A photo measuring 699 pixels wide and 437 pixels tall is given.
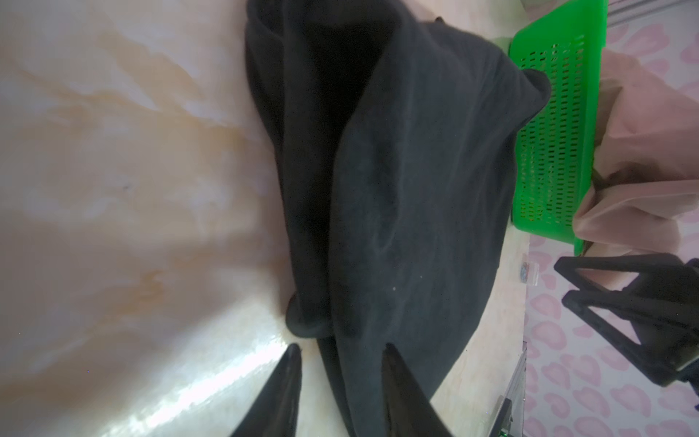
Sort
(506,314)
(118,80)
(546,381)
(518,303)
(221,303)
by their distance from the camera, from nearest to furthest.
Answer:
(118,80) → (221,303) → (506,314) → (518,303) → (546,381)

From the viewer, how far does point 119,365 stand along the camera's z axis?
0.083 meters

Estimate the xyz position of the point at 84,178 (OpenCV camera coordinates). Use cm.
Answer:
(-7.8, -1.1, 7.4)

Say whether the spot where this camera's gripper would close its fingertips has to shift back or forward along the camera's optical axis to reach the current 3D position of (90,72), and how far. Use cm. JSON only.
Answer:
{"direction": "back", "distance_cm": 2.1}

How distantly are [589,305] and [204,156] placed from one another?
29.5 cm

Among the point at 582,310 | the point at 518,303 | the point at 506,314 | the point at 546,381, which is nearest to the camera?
the point at 582,310

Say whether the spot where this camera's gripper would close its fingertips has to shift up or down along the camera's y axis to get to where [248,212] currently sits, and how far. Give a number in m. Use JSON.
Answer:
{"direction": "up", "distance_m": 0.053}

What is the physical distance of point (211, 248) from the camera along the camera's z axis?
100 mm

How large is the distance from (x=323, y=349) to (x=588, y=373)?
2.678 ft

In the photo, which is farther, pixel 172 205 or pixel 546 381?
pixel 546 381

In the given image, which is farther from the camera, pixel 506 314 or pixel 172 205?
pixel 506 314

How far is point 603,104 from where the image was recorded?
30.2cm

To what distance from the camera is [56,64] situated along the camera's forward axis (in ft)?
0.225

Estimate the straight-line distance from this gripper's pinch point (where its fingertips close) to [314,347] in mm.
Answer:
54

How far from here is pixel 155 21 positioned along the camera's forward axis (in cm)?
8.3

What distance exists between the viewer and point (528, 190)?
40.6 cm

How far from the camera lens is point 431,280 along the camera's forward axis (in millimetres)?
168

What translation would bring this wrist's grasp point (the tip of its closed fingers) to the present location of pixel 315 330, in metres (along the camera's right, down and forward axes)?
(-0.013, 0.003, 0.031)

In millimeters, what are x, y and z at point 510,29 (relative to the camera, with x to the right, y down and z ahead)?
(257, -267, 371)

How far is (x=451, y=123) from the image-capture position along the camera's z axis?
0.108 m

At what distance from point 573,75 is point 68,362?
1.628 ft

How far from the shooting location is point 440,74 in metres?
0.090

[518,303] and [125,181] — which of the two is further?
[518,303]

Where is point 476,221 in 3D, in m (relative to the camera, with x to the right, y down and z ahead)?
(0.120, 0.003, 0.217)

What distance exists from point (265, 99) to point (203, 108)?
0.086 feet

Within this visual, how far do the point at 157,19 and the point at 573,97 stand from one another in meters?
0.445

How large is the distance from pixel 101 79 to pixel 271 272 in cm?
8.8
